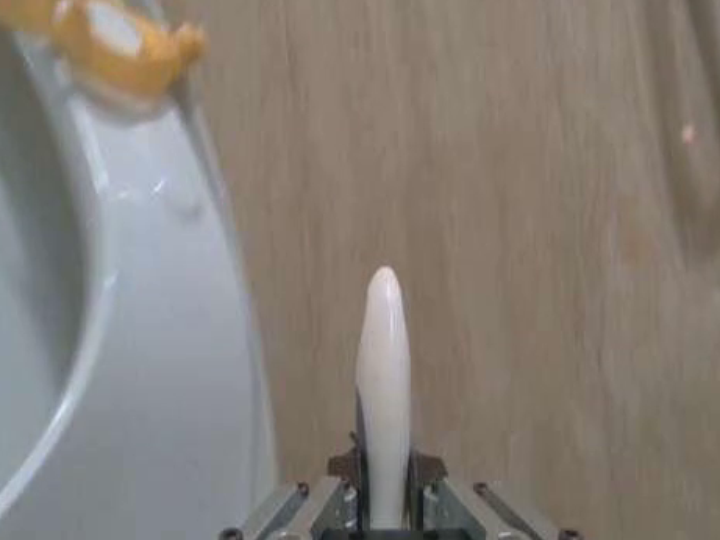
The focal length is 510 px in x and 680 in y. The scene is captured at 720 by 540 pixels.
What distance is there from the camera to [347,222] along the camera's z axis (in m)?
0.51

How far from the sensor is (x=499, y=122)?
46.6cm

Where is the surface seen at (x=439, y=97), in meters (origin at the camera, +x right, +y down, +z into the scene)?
(0.074, -0.122, 0.489)

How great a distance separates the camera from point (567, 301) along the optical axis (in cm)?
43.1

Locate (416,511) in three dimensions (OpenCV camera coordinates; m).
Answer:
(0.018, 0.060, 0.164)

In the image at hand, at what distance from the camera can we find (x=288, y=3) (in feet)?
1.83

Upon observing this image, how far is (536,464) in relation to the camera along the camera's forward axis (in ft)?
1.41

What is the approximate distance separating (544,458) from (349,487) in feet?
1.04

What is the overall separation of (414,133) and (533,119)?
109 millimetres

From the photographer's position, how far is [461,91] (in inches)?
18.96

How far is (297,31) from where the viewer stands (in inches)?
21.69

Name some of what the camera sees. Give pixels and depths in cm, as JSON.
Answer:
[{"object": "handle", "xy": [383, 384], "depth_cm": 17.2}]

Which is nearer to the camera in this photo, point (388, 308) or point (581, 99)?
point (388, 308)

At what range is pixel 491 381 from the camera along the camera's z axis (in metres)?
0.45

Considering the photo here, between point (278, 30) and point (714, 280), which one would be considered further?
point (278, 30)

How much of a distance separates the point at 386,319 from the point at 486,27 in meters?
0.37

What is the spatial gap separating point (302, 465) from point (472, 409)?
178mm

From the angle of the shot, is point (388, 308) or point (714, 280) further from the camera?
point (714, 280)
